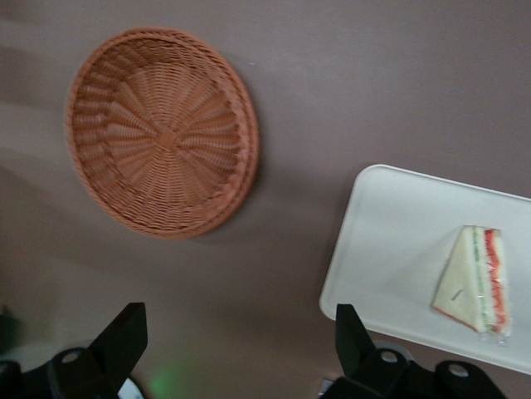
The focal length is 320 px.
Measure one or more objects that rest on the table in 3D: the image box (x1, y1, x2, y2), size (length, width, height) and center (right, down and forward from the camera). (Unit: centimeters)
- brown wicker basket: [66, 27, 259, 238]; [28.1, 28.1, 5.9]; [-14.8, -8.9, 47.8] cm

